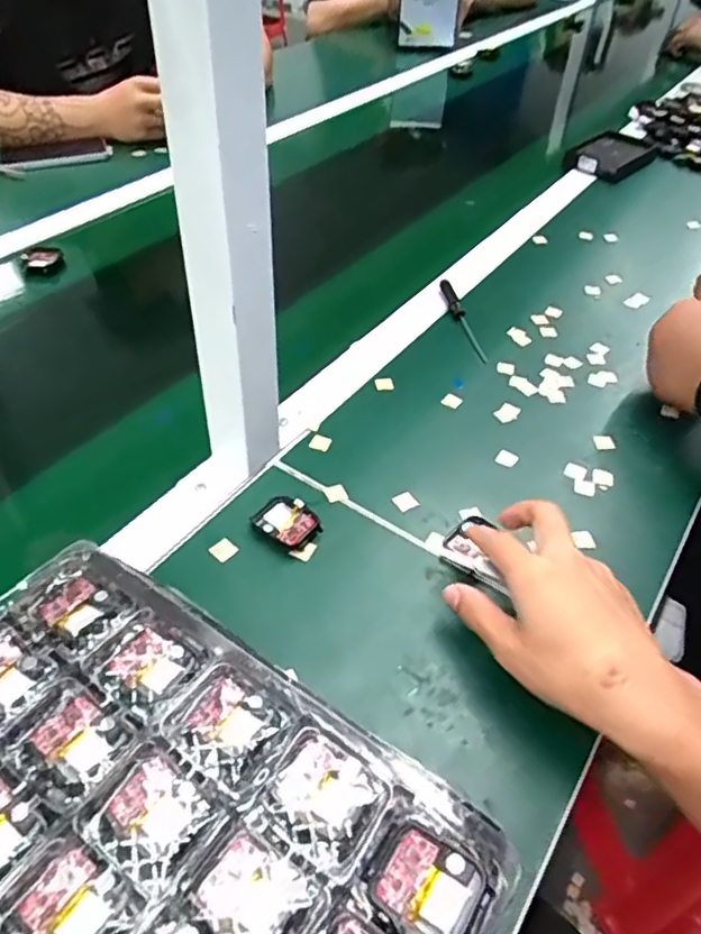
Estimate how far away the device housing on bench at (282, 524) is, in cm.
49.8
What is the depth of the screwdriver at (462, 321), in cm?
70.5
